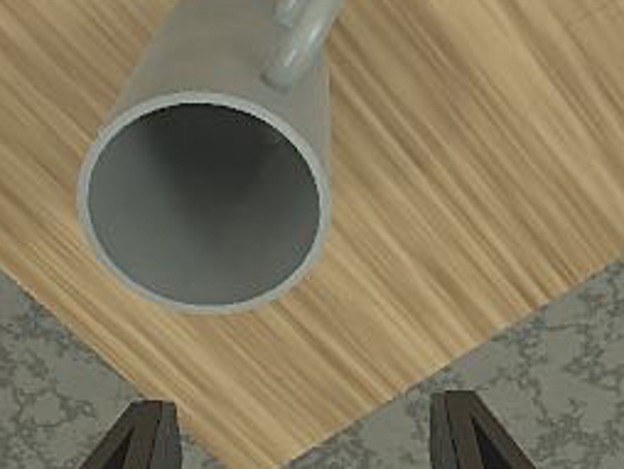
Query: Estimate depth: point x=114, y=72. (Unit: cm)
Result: 34.0 centimeters.
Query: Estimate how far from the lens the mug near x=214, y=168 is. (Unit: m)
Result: 0.336 meters.
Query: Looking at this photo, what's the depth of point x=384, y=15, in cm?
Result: 32.7 centimeters.
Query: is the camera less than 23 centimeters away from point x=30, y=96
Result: Nope.
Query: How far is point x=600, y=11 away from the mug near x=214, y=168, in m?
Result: 0.158 meters.
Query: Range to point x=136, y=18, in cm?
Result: 32.9 centimeters.
